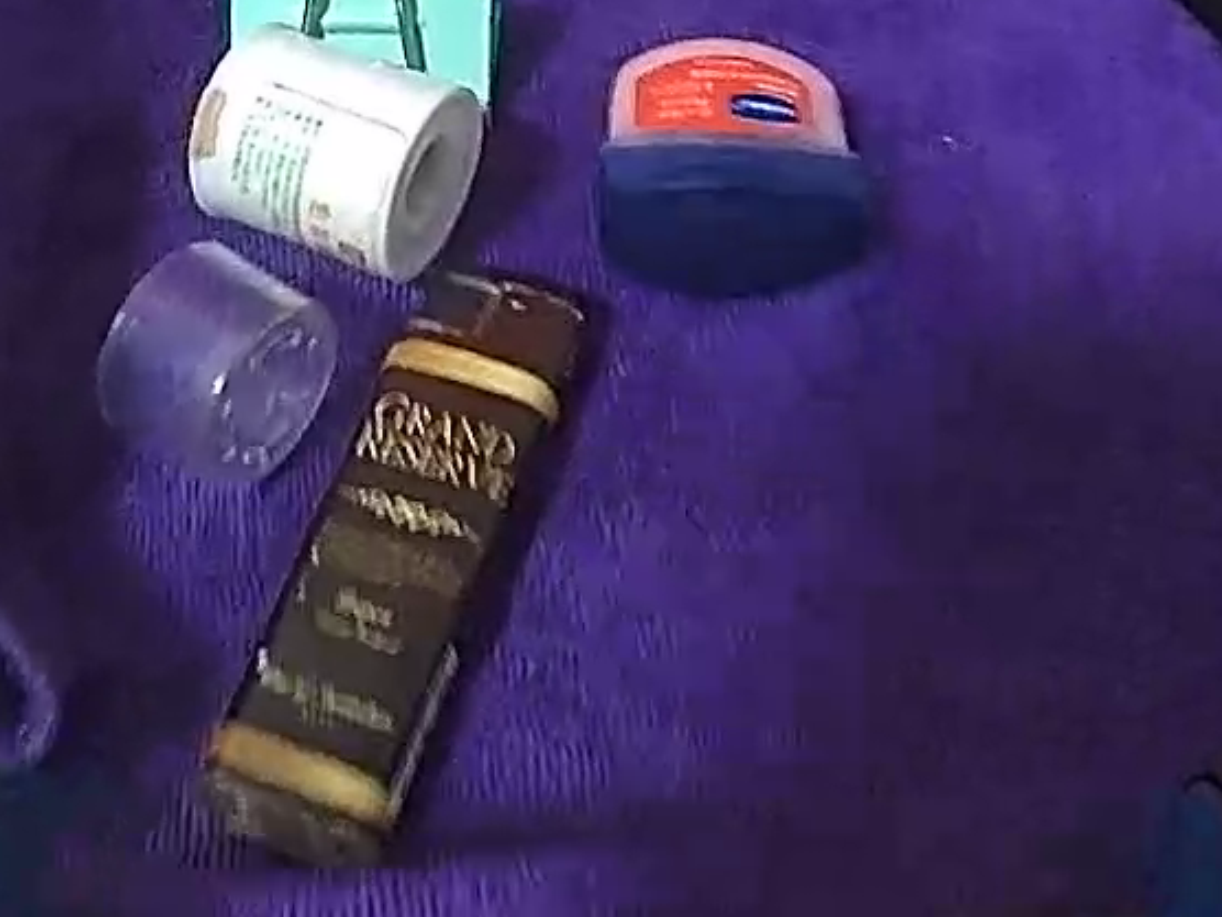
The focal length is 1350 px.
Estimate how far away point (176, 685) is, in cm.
15.6
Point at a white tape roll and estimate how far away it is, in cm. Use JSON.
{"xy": [335, 152], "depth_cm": 16.9}
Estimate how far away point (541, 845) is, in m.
0.148
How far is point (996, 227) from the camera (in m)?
0.199
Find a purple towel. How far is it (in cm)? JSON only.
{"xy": [840, 537], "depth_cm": 17.1}
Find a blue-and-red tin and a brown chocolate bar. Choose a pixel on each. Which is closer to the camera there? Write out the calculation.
Blue-and-red tin: pixel (735, 163), depth: about 17.9 cm
Brown chocolate bar: pixel (390, 570), depth: about 15.5 cm
Comparison: 15.5 < 17.9
Closer to the camera: brown chocolate bar
